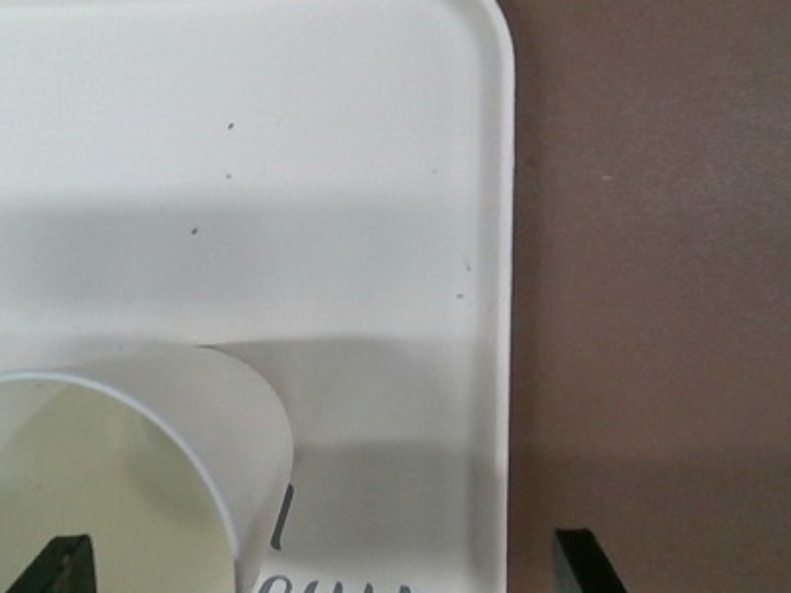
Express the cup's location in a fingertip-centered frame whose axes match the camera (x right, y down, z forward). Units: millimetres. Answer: (-54, -4, 65)
